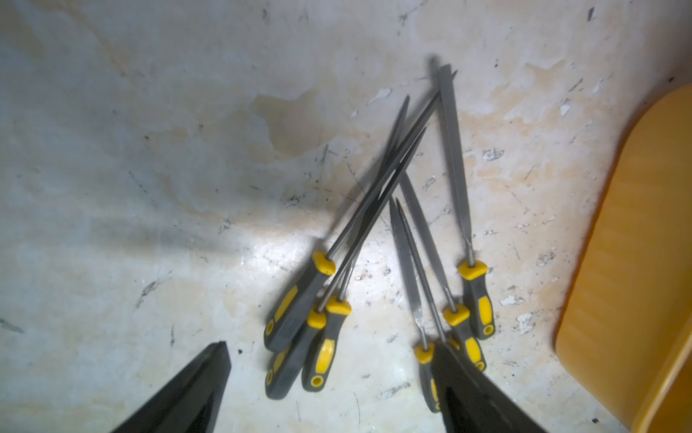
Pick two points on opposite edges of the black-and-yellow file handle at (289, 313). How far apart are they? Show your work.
Physical size ≈ 5.9 cm
Opposite edges: (267, 348), (326, 259)
Size in pixels = √((326 - 267)² + (348 - 259)²) = 107 px
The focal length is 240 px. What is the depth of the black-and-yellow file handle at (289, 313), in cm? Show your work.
Distance from the camera = focal length · physical size / size in pixels = 240 · 5.9 / 107 = 13.2 cm
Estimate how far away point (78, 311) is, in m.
0.128
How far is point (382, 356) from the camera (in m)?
0.181
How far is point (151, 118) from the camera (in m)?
0.110
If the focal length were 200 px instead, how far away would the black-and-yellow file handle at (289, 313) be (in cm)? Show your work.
Distance from the camera = focal length · physical size / size in pixels = 200 · 5.9 / 107 = 11.0 cm
